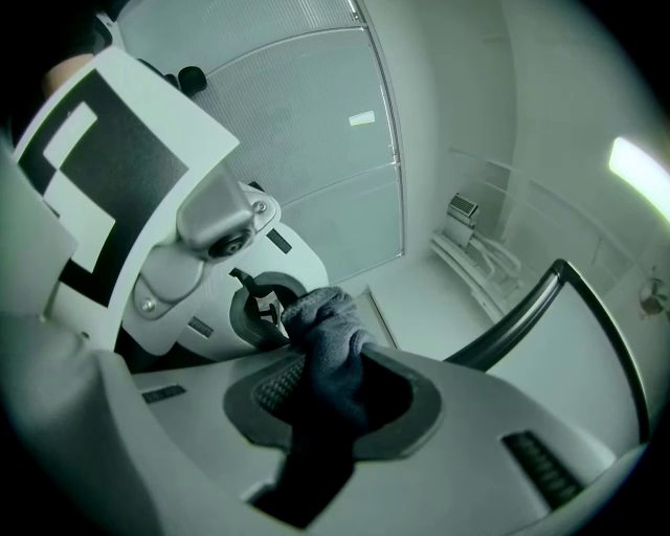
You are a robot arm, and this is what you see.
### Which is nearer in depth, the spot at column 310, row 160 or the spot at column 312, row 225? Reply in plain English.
The spot at column 310, row 160 is nearer the lens.

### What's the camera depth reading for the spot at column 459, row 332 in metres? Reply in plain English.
Around 1.34 m.

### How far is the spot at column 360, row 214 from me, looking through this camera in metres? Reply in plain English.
1.42 m.

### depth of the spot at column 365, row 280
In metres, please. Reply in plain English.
Approximately 2.07 m.

